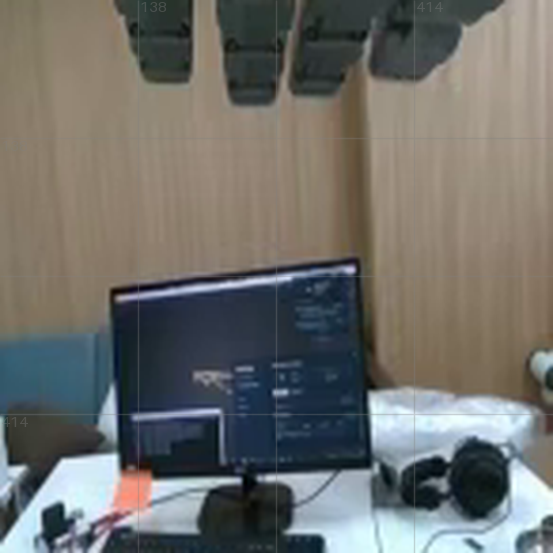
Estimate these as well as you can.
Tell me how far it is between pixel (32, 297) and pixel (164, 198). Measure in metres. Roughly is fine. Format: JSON {"answer_m": 0.9}
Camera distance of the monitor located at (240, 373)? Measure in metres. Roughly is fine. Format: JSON {"answer_m": 1.1}
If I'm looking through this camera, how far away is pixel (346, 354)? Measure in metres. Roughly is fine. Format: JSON {"answer_m": 1.1}
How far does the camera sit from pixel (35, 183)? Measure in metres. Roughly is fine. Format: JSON {"answer_m": 2.8}
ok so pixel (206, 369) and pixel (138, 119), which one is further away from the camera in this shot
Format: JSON {"answer": "pixel (138, 119)"}
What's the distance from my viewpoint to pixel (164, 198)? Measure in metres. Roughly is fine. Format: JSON {"answer_m": 2.8}
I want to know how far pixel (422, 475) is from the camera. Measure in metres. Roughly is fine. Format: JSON {"answer_m": 1.2}
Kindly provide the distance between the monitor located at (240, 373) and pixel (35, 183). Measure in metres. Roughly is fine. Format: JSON {"answer_m": 2.2}
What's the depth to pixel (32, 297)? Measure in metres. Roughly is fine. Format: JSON {"answer_m": 2.8}
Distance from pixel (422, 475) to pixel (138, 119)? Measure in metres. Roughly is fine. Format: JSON {"answer_m": 2.2}
